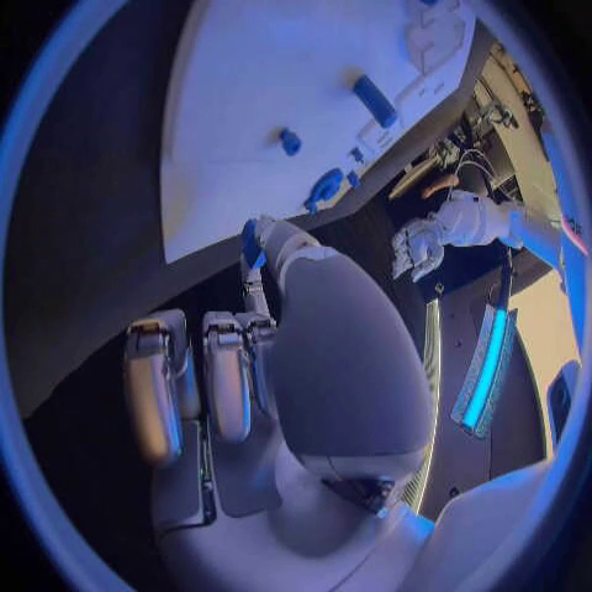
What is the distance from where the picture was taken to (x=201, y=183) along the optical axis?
0.10 metres

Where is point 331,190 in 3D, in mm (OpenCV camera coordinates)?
(65, -139, 250)

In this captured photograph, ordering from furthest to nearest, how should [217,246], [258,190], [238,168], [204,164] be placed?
[217,246] > [258,190] > [238,168] > [204,164]

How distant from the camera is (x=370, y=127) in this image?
0.527 ft

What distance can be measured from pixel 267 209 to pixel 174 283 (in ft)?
0.53

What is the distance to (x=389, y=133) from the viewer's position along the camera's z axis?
0.626 ft

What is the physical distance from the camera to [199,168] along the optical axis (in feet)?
0.30

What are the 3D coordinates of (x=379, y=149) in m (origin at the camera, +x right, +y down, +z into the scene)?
(0.159, -0.211, 0.232)

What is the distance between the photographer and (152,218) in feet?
0.33

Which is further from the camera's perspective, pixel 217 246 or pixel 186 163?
pixel 217 246

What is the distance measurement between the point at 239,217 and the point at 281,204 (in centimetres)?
7.3

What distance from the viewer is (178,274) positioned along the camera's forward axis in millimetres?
199

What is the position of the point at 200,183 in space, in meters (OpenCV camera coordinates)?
(-0.069, -0.068, 0.104)

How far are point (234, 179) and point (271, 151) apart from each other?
0.04 m

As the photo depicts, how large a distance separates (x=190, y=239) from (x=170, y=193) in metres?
0.07

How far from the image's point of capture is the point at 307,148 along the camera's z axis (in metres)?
0.15

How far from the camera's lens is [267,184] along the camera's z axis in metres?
0.17

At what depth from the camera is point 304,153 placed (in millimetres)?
155

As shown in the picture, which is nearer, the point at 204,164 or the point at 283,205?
the point at 204,164

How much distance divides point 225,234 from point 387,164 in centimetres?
45.5

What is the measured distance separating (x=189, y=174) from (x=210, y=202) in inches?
1.65

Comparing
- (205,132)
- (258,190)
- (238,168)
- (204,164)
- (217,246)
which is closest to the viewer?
(205,132)

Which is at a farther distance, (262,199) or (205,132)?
(262,199)
